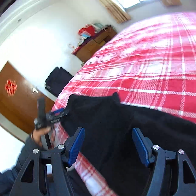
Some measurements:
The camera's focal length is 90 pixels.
Which is the far one, the bed @ (159, 67) or the spot at pixel (181, 108)?
1) the spot at pixel (181, 108)
2) the bed @ (159, 67)

2

Find the real distance, not the image one, between the spot at pixel (149, 119) and the spot at pixel (40, 57).
1) 60 centimeters
2) 483 centimeters
3) 121 centimeters
4) 242 centimeters

4

Check whether the distance from the camera to the pants @ (159, 128) is below 7 centimeters.
1) Yes
2) No

2

how far past the spot at pixel (38, 91) is the spot at pixel (70, 71), depth-wise
1) 45 centimeters
2) 21 centimeters

1

